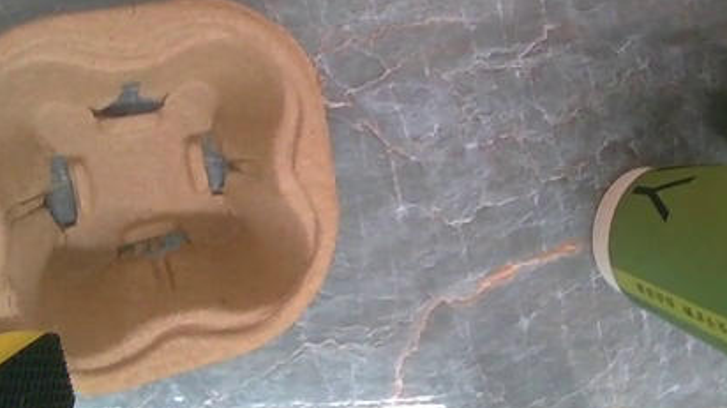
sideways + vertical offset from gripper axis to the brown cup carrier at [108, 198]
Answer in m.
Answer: You'd move 0.097 m to the left and 0.052 m down.
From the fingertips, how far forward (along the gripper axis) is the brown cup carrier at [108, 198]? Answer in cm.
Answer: 12.0 cm more.
